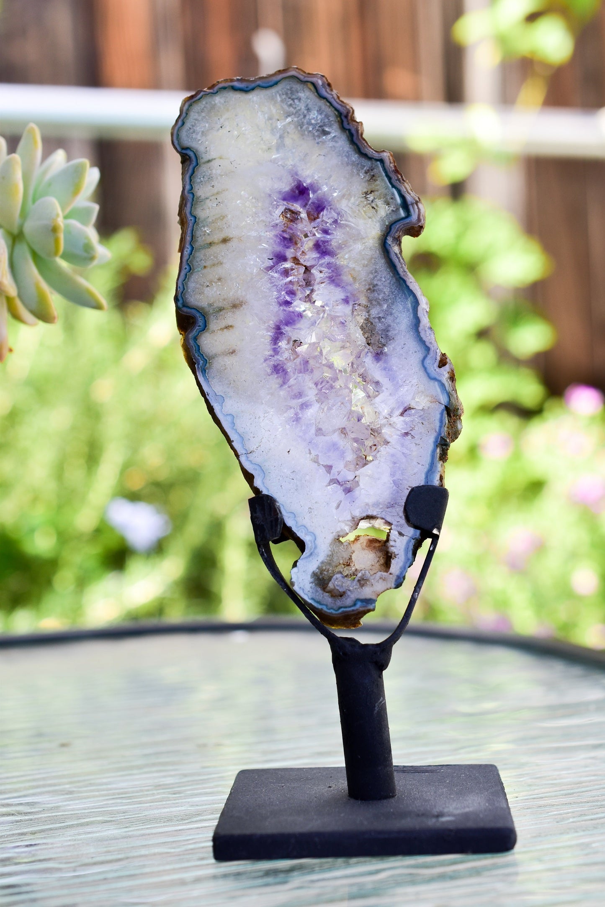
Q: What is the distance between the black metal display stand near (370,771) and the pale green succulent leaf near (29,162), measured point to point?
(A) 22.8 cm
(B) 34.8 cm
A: (A) 22.8 cm
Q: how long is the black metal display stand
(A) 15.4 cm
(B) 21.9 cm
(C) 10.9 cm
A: (C) 10.9 cm
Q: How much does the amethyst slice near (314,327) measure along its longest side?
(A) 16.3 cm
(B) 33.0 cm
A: (A) 16.3 cm
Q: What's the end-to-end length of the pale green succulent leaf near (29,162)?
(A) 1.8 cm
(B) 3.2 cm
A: (B) 3.2 cm
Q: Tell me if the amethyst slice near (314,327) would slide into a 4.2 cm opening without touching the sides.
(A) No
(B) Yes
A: (A) No
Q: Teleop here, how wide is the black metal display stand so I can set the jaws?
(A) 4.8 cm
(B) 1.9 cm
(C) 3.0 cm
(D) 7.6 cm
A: (D) 7.6 cm
